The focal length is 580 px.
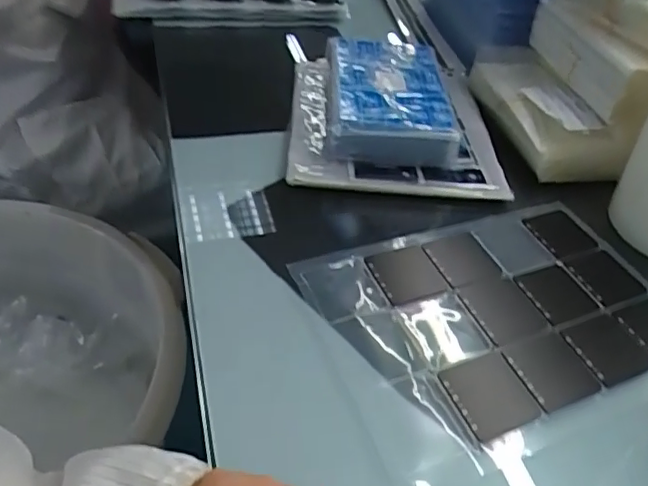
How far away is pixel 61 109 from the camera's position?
2.880 feet

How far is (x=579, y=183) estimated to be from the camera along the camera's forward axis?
54.8cm

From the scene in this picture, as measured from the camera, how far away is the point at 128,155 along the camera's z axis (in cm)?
87.3

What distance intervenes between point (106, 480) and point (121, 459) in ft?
0.041

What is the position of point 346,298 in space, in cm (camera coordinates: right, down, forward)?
(1.7, 4.0, 42.1)

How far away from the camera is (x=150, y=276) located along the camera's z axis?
2.392 feet

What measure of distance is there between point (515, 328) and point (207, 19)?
582mm

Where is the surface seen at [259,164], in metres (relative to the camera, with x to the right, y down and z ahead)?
(-0.065, -0.082, 0.613)

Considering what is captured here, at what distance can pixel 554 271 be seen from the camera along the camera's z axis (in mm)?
460

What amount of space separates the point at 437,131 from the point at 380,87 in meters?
0.097

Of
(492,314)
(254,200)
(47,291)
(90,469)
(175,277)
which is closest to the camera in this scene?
(90,469)

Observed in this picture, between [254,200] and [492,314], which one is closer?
[492,314]

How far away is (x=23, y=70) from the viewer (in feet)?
2.842

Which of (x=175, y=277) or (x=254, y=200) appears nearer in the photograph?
(x=254, y=200)

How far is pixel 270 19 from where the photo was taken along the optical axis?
2.589 feet

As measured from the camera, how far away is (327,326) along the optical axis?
0.410m

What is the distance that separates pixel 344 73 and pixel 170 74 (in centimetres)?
47.4

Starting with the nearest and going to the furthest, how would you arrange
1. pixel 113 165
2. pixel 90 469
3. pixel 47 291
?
1. pixel 90 469
2. pixel 47 291
3. pixel 113 165

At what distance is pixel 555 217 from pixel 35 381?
60.2 centimetres

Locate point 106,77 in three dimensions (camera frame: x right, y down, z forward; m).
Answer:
(-0.340, -0.262, 0.955)

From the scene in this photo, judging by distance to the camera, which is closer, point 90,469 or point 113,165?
point 90,469

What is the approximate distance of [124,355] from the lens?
2.447 ft

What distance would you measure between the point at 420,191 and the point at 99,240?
0.445m
